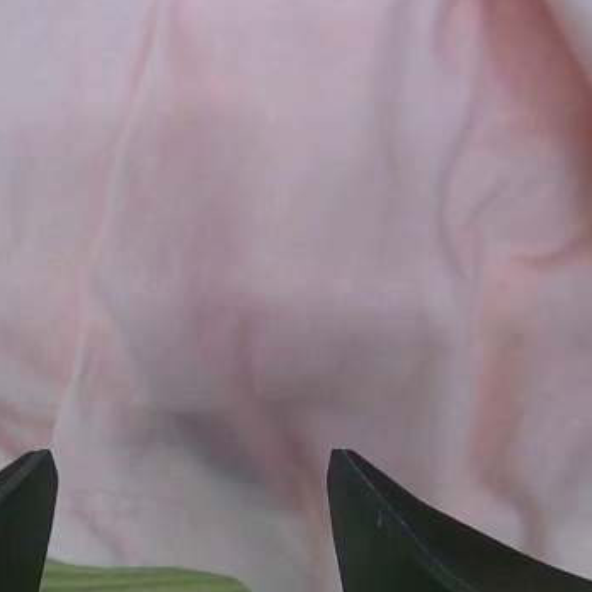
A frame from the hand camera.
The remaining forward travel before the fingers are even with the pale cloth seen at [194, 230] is 6.6 cm.
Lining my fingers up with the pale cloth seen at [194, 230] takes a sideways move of 0.1 cm to the right.
